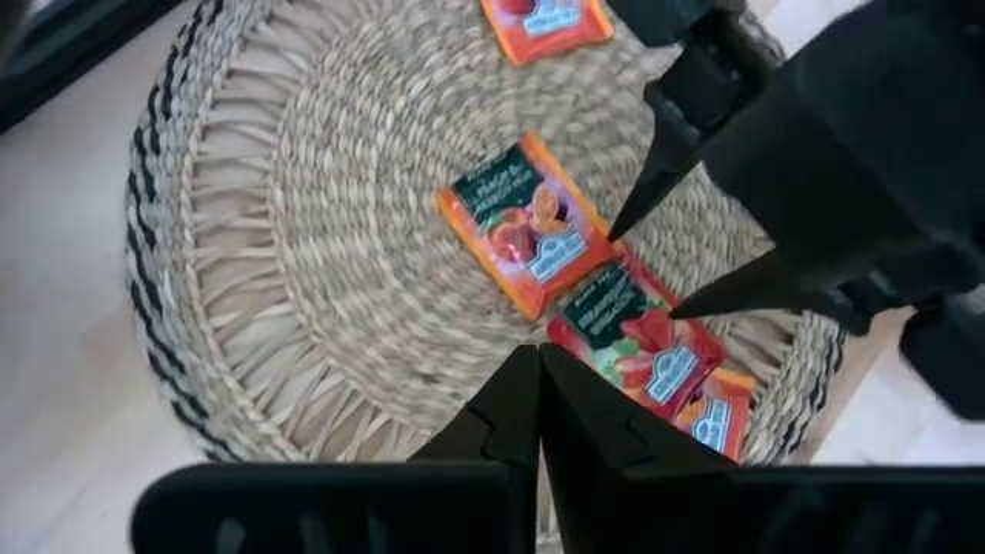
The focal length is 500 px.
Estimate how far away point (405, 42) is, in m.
0.256
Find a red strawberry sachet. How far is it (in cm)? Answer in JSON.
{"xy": [651, 353], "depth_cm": 23.8}
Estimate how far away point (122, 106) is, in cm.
23.3
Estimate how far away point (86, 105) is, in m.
0.231
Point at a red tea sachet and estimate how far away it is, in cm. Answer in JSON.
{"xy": [542, 28], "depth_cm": 26.5}
